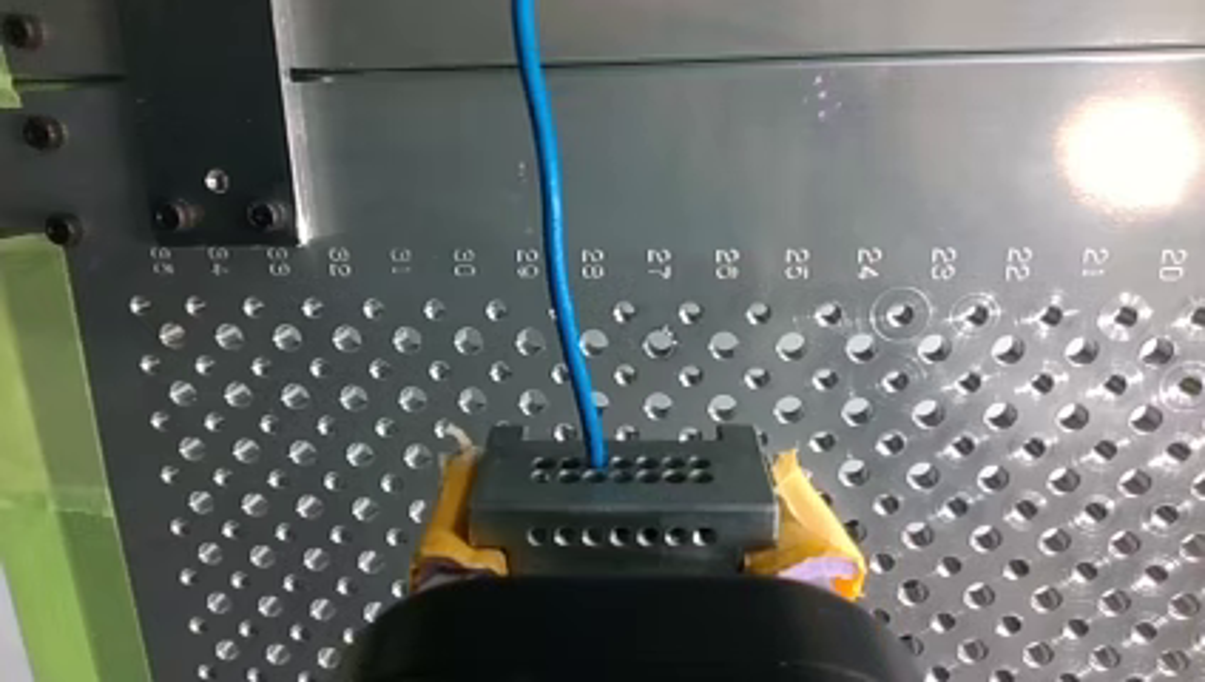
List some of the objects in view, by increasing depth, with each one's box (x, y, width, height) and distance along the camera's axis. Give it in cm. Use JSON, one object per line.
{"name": "black metal bracket", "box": [119, 0, 179, 247], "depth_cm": 25.3}
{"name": "green tape", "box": [0, 48, 23, 60], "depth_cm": 26.6}
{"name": "green tape", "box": [0, 236, 151, 446], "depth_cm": 31.6}

